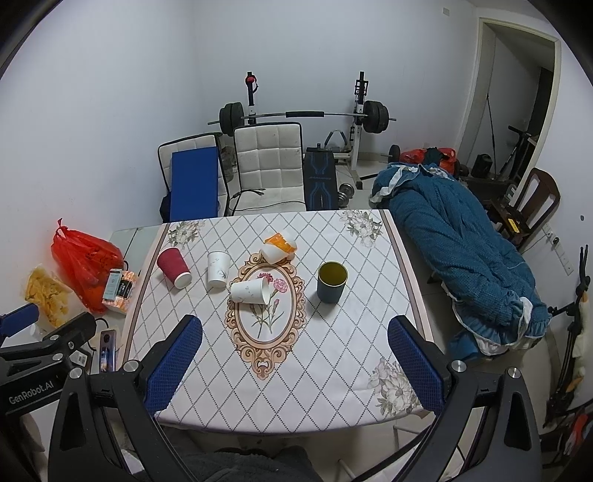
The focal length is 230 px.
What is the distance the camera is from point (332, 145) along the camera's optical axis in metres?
2.32

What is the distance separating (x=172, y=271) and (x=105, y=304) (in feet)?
0.96

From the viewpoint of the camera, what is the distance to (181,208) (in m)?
1.20

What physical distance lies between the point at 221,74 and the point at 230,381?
2351mm

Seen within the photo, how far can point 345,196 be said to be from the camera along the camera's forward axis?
6.274 feet

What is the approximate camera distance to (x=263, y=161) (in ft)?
4.35

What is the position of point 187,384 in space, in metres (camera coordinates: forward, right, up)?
(0.464, -0.270, -0.335)

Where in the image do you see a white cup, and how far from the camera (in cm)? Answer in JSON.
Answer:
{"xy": [218, 270], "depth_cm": 61.7}

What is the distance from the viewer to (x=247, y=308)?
0.60m

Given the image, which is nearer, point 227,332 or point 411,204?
point 227,332

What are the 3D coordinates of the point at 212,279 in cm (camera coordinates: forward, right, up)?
(60.4, -22.4, -7.6)

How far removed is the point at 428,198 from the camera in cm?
147.7

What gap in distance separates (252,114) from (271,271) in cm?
177.5

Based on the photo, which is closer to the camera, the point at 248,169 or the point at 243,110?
the point at 248,169

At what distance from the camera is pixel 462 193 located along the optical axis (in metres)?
1.41

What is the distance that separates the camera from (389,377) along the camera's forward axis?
1.530 feet

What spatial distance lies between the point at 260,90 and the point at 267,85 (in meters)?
0.08

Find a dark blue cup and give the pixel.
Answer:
[331,282]

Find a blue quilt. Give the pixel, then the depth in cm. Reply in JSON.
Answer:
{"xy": [459, 259], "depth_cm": 105.9}

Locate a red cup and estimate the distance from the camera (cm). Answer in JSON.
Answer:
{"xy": [174, 268], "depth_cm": 61.6}

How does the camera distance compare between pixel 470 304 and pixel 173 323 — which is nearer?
pixel 173 323

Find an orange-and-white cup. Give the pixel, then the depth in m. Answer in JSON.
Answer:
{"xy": [280, 247], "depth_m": 0.653}
